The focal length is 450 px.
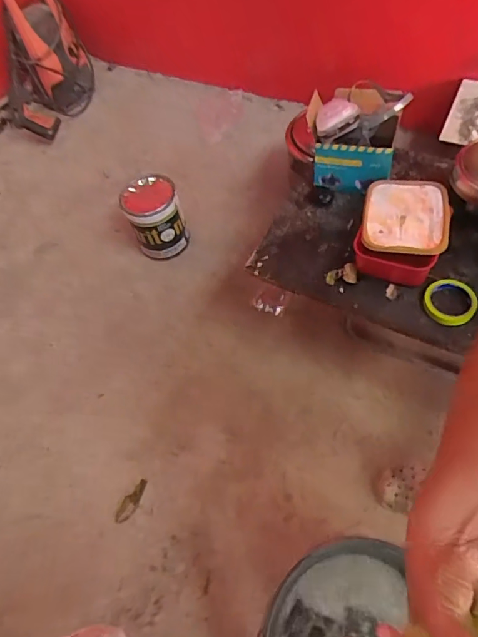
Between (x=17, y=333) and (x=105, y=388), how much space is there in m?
0.292

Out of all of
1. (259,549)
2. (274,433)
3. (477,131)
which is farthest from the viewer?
(477,131)

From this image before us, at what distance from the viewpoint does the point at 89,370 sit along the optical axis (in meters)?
1.213

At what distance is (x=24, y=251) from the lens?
4.585 feet

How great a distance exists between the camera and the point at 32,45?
1.424 m

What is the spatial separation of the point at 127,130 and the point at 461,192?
3.548 feet

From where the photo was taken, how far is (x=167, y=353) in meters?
1.228

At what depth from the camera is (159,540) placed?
1.006 m

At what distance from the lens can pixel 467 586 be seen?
341 millimetres

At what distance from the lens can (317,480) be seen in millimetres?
1037

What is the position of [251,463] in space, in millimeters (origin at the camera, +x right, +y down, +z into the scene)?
(29, 349, 1075)

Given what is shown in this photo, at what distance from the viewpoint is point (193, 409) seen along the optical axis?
116.1cm

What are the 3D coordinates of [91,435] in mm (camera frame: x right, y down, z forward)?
(-365, 291, 1110)

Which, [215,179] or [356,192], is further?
[215,179]

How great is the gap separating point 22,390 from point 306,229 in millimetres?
824

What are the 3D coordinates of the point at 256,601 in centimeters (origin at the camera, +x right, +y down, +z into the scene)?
(3.6, 58.6, 93.0)

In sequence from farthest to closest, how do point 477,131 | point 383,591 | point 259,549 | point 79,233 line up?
point 79,233
point 477,131
point 259,549
point 383,591

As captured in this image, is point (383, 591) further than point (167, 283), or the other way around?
point (167, 283)

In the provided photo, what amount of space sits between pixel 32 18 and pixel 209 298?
1084mm

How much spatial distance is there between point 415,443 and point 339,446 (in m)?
0.174

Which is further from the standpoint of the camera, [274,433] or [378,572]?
[274,433]

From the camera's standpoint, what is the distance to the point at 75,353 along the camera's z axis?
1.232 meters

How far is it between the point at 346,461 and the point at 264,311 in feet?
1.456
